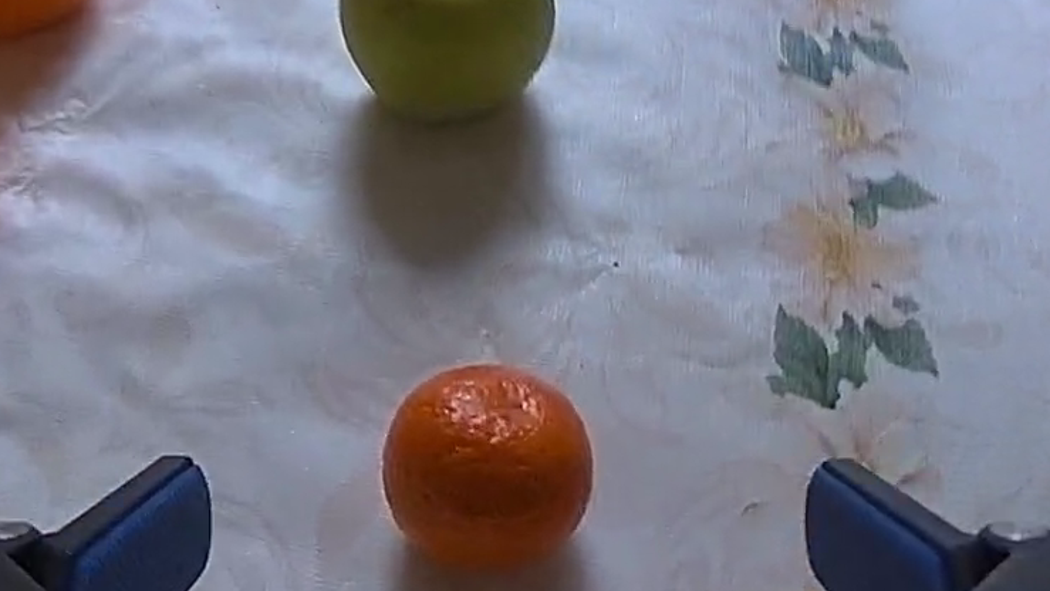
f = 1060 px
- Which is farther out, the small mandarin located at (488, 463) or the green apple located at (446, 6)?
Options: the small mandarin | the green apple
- the green apple
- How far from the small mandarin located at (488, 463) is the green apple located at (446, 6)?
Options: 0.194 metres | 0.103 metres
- 0.103 metres
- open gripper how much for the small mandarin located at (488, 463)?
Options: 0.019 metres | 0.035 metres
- 0.035 metres
